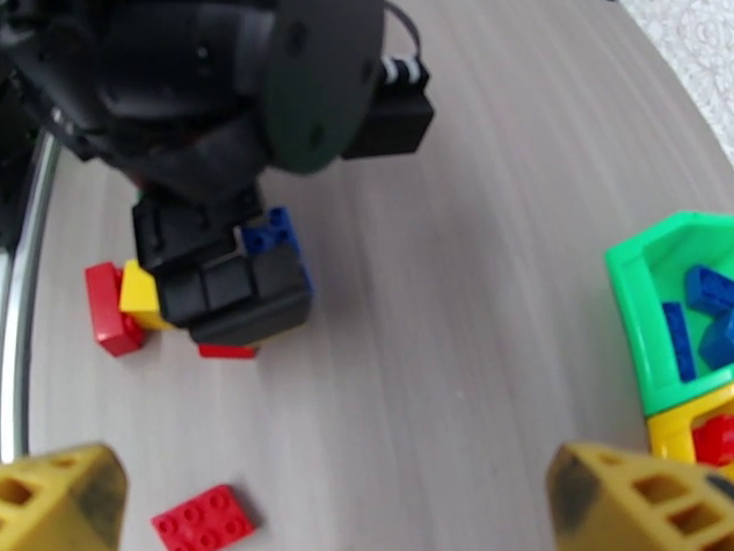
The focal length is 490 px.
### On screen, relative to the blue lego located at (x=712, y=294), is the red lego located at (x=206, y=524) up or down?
down

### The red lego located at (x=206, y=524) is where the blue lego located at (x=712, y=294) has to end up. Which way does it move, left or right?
left

